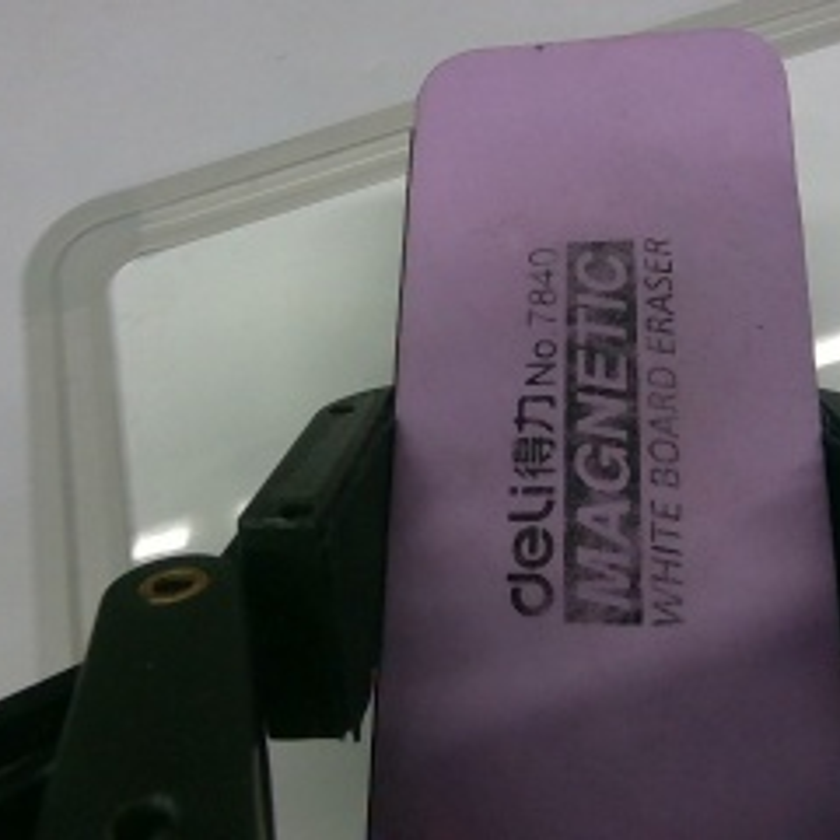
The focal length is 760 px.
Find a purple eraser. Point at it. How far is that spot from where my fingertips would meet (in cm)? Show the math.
Where the fingertips would meet: pixel (589, 471), depth ≈ 11.4 cm
Purple eraser: pixel (614, 670), depth ≈ 7.6 cm
Forward = object depth − fingertip depth = 7.6 − 11.4 = -3.8 cm
Right of the fingertips ≈ -0.1 cm
Down from the fingertips ≈ 1.8 cm
Straight-line distance = √(forward² + right² + down²) = √((-3.8)² + (-0.1)² + 1.8²) = 4.2 cm
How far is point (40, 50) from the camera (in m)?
0.198
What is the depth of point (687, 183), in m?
0.087
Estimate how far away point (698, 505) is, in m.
0.078
